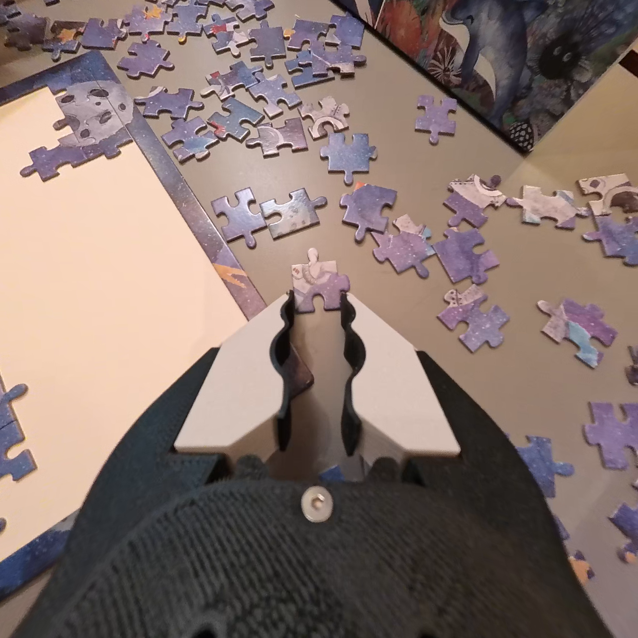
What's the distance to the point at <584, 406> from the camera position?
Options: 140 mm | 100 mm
140 mm
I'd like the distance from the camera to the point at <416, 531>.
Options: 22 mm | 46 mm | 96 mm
46 mm
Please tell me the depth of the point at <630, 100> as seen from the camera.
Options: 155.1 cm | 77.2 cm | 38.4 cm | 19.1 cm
19.1 cm
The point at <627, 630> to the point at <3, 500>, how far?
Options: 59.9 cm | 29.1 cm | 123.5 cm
29.1 cm
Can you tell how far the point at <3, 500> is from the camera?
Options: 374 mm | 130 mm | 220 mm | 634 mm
130 mm
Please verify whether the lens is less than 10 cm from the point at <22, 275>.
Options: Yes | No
No
